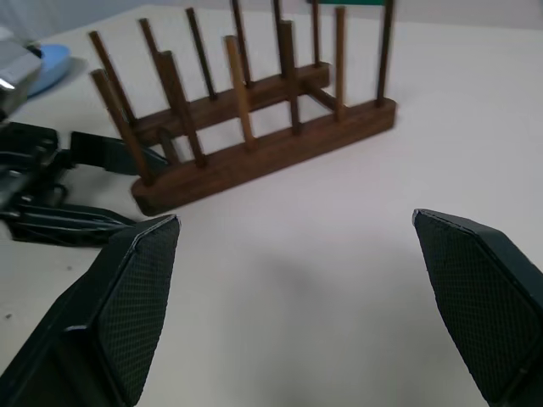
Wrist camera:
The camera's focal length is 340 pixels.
Locate the rack and estimate the distance from the camera (inches). 255,144, 9.8 in
